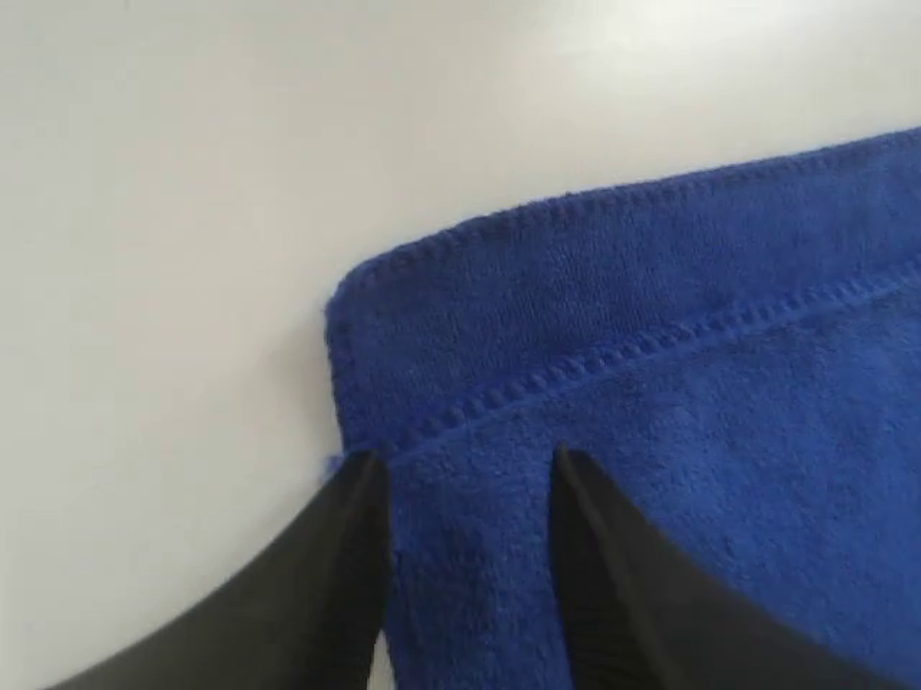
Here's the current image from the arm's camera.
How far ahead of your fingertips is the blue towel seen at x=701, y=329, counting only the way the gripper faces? 6.1 centimetres
